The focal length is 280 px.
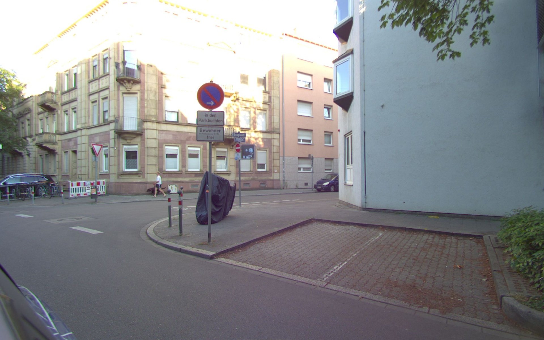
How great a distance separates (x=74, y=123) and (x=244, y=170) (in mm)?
15361

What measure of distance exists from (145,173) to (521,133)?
1974 centimetres

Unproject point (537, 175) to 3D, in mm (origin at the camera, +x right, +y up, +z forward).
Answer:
(7076, -155, 7411)

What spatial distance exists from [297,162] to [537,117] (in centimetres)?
2022

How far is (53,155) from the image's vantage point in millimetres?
26566

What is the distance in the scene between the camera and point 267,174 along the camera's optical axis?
83.5 ft

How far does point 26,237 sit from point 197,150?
51.4 ft

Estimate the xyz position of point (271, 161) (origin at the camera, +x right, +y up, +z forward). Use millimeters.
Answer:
(299, 706, 25693)

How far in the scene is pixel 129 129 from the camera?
19840 millimetres

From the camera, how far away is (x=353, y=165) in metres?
11.2

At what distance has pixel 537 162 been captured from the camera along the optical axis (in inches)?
291

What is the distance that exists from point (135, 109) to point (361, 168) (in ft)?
54.3

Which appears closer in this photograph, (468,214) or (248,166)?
(468,214)

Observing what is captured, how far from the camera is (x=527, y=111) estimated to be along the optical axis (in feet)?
24.8

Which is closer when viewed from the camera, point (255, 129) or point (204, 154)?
point (204, 154)

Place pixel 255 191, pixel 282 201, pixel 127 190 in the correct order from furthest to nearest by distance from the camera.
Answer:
pixel 255 191, pixel 127 190, pixel 282 201

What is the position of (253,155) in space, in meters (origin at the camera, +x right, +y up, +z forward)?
(-0.65, 0.59, 12.65)

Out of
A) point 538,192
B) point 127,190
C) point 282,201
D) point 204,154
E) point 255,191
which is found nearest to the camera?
point 538,192

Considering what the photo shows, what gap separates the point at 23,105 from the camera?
104 feet

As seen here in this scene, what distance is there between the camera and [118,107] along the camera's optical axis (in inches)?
782

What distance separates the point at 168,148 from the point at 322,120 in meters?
15.7

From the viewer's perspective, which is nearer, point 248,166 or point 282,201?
point 282,201

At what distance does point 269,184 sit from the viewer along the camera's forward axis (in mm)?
25369
